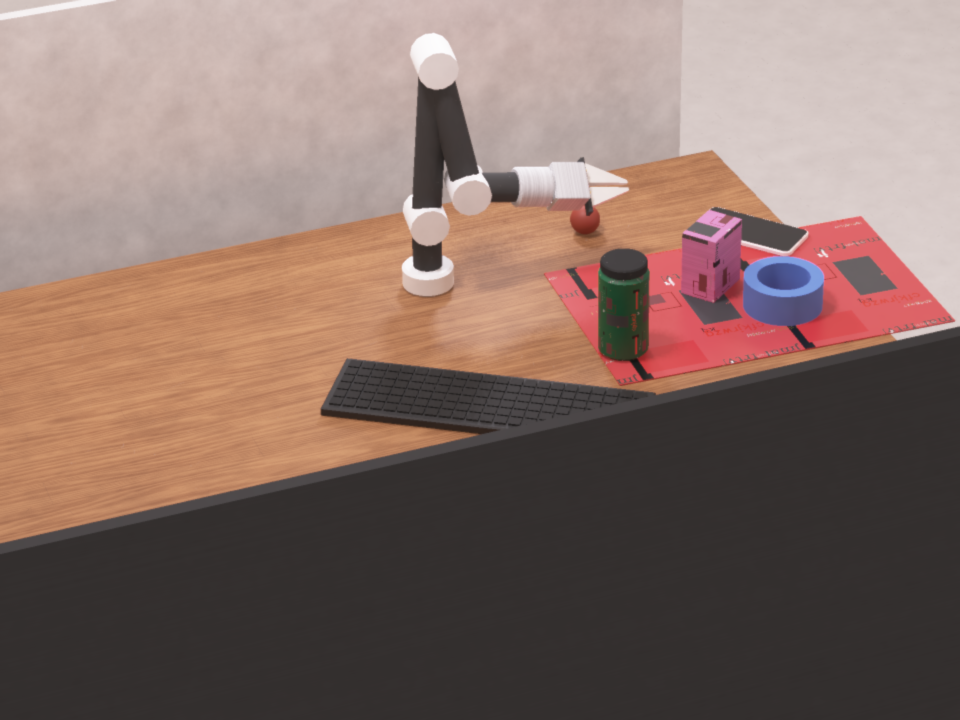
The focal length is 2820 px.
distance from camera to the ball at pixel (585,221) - 417 cm
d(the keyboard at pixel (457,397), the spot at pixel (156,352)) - 45 cm
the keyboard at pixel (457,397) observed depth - 380 cm
